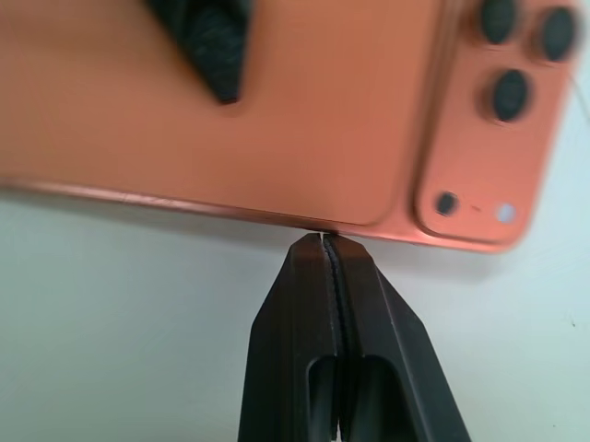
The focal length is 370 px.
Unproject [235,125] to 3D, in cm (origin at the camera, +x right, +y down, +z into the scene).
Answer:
(-1.3, -2.3, 8.7)

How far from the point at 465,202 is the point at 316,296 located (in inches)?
2.47

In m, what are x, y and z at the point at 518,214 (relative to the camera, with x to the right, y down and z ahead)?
(0.070, -0.002, 0.111)

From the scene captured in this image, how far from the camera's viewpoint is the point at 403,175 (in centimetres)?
10.2

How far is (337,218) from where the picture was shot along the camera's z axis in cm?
9.8

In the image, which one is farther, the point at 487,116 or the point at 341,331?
the point at 487,116

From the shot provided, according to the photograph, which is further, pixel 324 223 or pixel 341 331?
pixel 324 223

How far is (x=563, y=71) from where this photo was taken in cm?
10.3

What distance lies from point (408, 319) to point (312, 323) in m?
0.02

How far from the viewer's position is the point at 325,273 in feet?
0.24

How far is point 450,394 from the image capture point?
0.06 metres

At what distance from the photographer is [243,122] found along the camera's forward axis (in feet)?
0.29

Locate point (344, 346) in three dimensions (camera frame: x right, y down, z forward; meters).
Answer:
(0.009, 0.021, 0.060)

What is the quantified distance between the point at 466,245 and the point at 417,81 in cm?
5.0

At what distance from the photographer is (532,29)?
98mm

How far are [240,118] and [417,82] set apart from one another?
0.168 feet

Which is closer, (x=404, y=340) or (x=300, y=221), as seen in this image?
(x=404, y=340)

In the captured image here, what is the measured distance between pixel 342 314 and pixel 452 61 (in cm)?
7.7

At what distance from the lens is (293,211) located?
0.09 m

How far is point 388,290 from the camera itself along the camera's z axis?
0.228 feet
